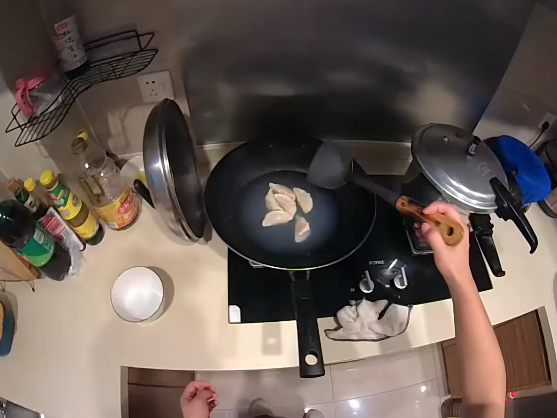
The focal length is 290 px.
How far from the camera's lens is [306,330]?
1.310 ft

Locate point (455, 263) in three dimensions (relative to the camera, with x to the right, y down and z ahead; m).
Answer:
(0.237, 0.069, 0.328)

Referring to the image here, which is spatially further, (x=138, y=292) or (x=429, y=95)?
(x=429, y=95)

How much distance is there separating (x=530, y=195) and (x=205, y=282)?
101.7cm

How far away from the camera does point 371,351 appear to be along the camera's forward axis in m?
0.55

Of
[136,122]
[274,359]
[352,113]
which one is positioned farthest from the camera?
[352,113]

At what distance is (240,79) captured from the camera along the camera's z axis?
86.9cm

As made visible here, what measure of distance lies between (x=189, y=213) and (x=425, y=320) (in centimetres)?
66.7

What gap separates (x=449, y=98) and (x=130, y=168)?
42.18 inches

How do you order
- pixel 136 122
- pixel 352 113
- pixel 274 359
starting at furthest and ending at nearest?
1. pixel 352 113
2. pixel 136 122
3. pixel 274 359

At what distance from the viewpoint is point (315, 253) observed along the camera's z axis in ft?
1.97

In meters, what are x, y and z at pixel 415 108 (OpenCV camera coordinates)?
(0.446, -0.340, 0.836)

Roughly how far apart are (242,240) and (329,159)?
0.824 feet

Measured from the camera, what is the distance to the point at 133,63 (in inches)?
19.57

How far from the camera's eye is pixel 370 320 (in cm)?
57.2

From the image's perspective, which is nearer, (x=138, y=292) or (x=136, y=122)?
(x=138, y=292)

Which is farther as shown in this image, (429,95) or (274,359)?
(429,95)

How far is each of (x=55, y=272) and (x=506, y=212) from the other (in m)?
1.10

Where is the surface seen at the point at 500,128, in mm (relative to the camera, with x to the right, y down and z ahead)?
(742, -290, 733)

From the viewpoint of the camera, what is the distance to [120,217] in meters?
0.66

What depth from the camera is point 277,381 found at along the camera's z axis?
1176 mm

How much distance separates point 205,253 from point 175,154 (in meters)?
0.27

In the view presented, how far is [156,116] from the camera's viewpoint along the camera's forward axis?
484 mm
